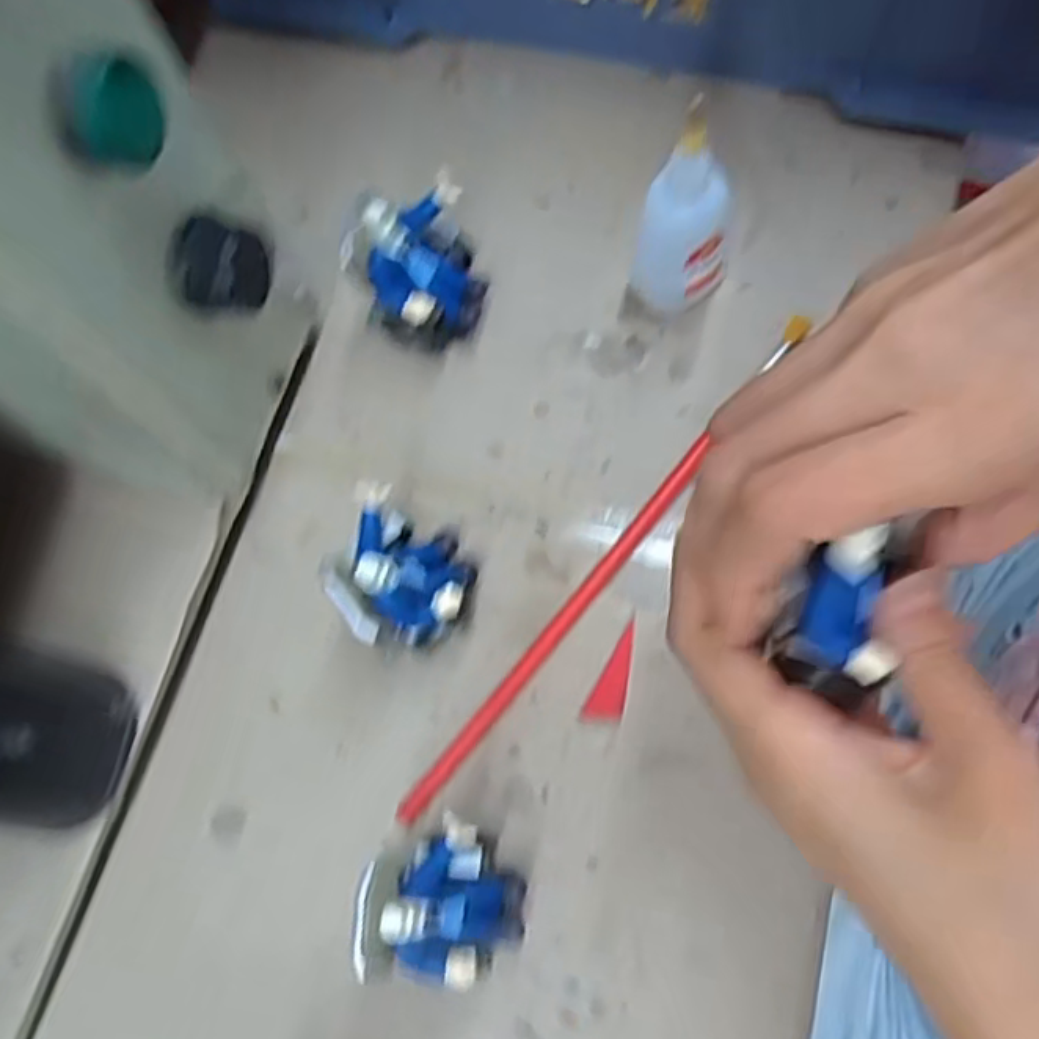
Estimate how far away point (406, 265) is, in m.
0.341
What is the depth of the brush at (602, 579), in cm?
35.8
